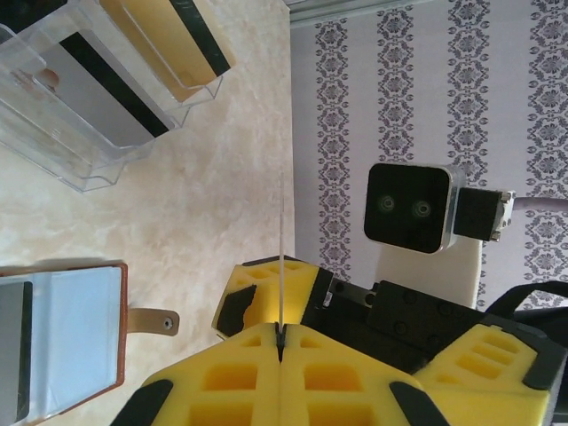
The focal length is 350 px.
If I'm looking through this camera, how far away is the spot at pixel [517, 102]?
About 640 millimetres.
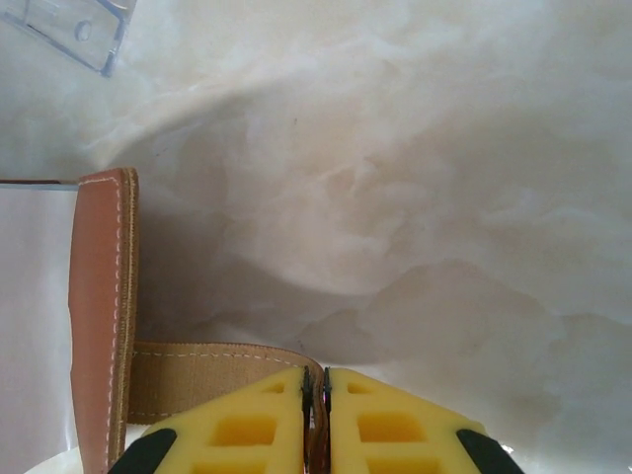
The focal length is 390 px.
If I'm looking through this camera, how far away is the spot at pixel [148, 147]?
About 137 millimetres.
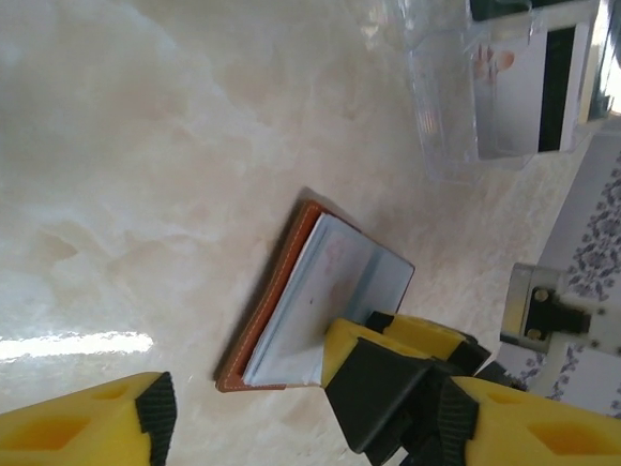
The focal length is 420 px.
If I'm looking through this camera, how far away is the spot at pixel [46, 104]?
About 116 millimetres.
